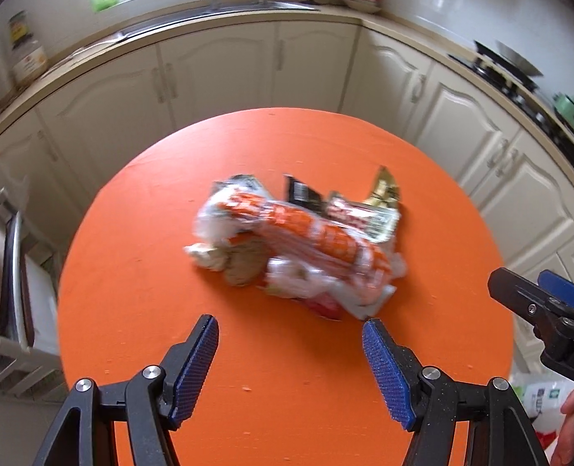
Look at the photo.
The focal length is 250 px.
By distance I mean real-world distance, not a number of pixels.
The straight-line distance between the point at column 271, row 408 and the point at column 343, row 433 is 3.0 in.
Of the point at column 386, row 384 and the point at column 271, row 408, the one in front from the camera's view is the point at column 386, row 384.
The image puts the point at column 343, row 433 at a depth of 7.6 in.
